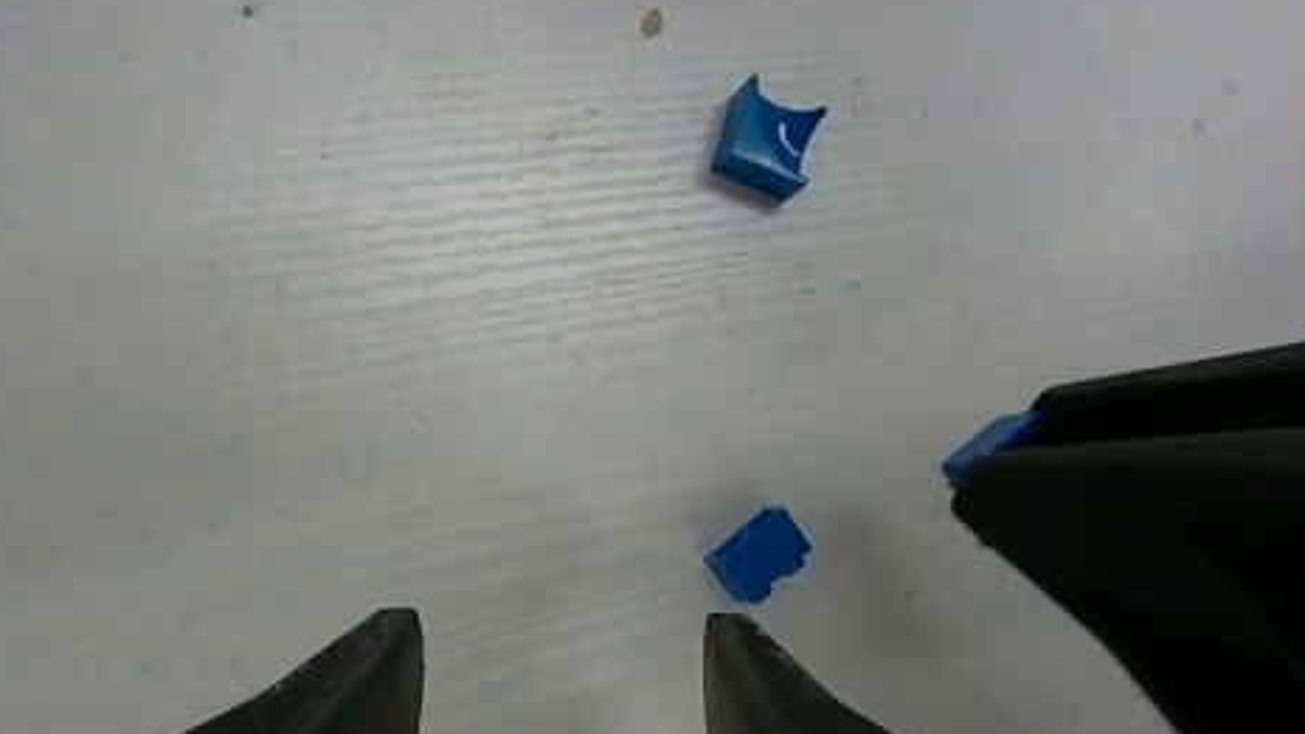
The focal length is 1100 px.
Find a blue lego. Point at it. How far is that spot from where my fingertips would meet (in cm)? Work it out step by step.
Where the fingertips would meet: pixel (576, 636), depth ≈ 14.9 cm
Blue lego: pixel (766, 549), depth ≈ 19.7 cm
Ahead = object depth − fingertip depth = 19.7 − 14.9 = 4.8 cm
Right of the fingertips ≈ 3.2 cm
Down from the fingertips ≈ -1.0 cm
Straight-line distance = √(ahead² + right² + down²) = √(4.8² + 3.2² + (-1.0)²) = 5.9 cm
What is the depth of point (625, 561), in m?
0.20
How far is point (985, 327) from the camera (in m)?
0.22
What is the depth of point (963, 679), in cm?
21.5
